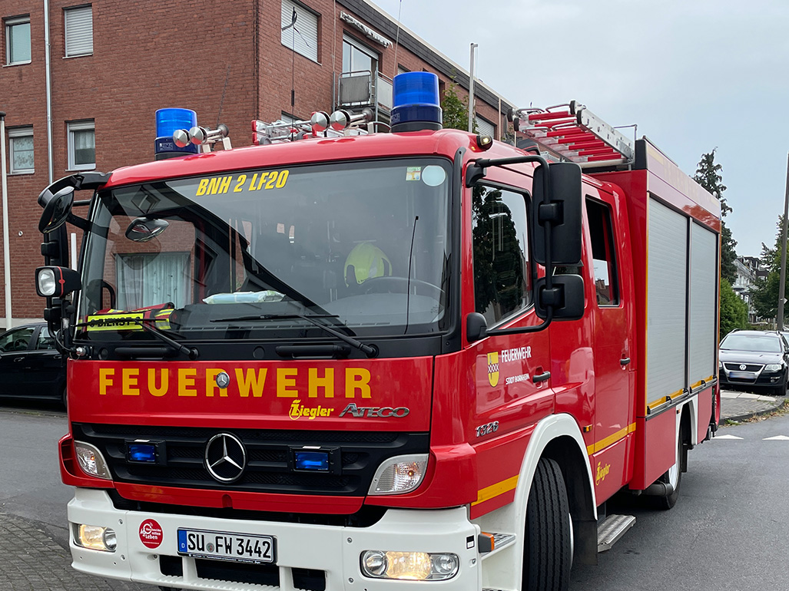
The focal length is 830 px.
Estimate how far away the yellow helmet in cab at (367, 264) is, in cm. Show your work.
Edges: (343, 276), (391, 262)
True size: about 20.9 cm
Size in pixels = sqrt((391 - 343)^2 + (276 - 262)^2) = 50 px
Distance = focal length * true size / size in pixels = 830 * 20.9 / 50 = 346.9 cm
